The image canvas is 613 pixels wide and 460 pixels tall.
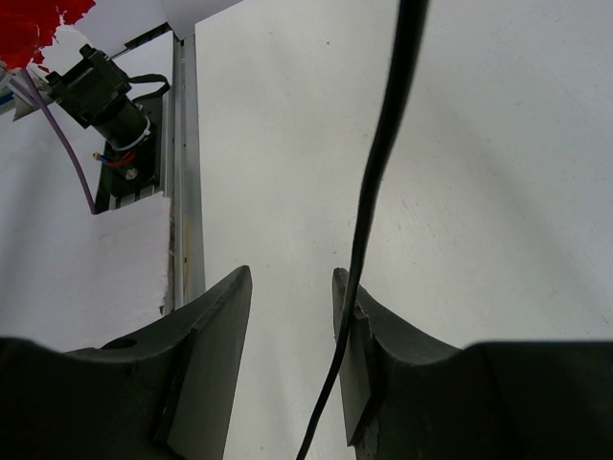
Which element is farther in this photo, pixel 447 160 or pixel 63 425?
pixel 447 160

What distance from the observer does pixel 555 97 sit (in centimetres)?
35.2

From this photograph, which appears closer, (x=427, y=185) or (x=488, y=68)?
(x=427, y=185)

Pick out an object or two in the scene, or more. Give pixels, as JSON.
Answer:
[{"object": "cable", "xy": [383, 144]}]

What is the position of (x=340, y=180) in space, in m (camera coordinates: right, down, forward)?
(0.035, -0.057, 0.387)

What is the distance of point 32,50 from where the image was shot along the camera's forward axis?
0.12m

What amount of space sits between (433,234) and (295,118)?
23.6cm

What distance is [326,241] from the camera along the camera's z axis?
0.35 meters

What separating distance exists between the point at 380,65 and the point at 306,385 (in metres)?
0.38

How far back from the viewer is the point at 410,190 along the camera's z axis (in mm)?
353

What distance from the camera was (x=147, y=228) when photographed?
0.45 metres

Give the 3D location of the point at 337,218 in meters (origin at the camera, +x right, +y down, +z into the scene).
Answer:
(0.030, -0.016, 0.364)

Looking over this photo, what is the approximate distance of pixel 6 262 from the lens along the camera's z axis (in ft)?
1.69

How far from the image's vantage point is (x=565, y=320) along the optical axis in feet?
0.84

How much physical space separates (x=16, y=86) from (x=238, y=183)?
0.62 m

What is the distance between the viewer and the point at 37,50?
0.403 ft

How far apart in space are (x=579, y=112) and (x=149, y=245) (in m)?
0.46
